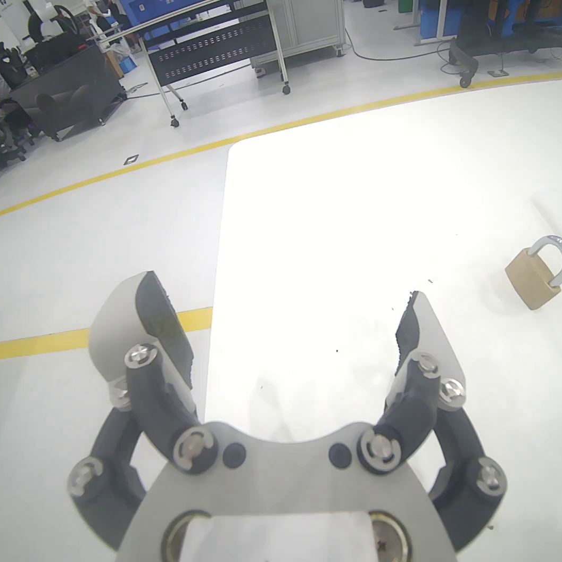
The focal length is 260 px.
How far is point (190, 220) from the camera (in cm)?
141.8
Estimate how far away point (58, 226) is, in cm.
168.1
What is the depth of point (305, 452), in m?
0.062
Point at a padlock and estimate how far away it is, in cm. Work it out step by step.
Pixel: (529, 275)
Opposite edges: (527, 248), (560, 291)
Apparent size = sqrt((560 - 527)**2 + (291 - 248)**2) = 54 px
Actual size ~ 4.2 cm
Distance = focal length * actual size / apparent size = 260 * 4.2 / 54 = 20.2 cm
